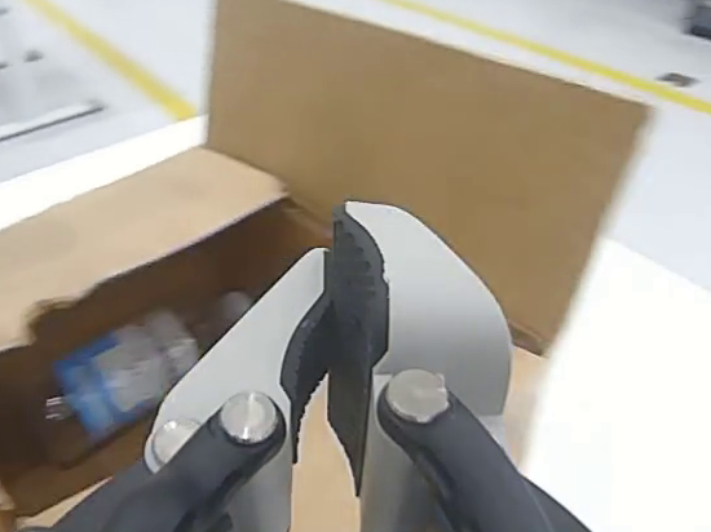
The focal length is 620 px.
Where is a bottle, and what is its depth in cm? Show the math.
Position in the image: (116, 359)
Endpoints: (43, 426), (242, 294)
Size in pixels = sqrt((242 - 43)^2 + (426 - 294)^2) = 239 px
True size: about 17.1 cm
Distance = focal length * true size / size in pixels = 620 * 17.1 / 239 = 44.4 cm
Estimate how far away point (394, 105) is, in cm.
34.1
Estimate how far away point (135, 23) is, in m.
3.01
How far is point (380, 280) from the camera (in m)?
0.10
